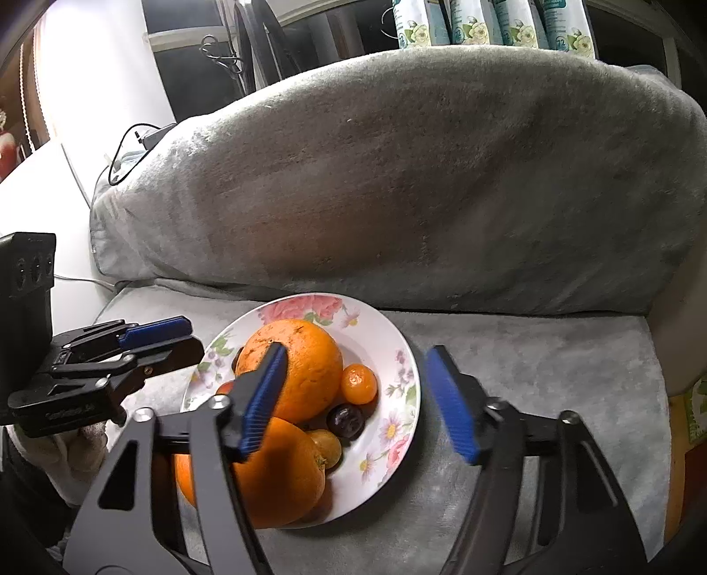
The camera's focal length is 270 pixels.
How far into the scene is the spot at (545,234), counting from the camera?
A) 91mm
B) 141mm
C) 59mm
B

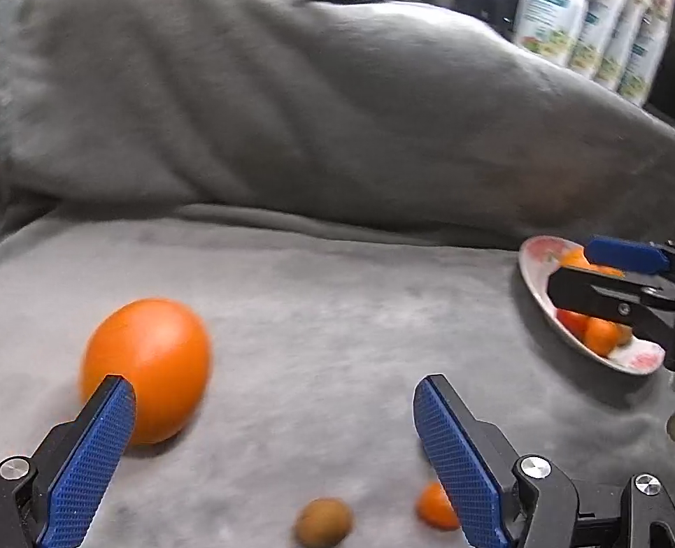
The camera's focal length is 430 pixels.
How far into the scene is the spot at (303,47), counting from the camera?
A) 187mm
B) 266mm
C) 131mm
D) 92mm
B

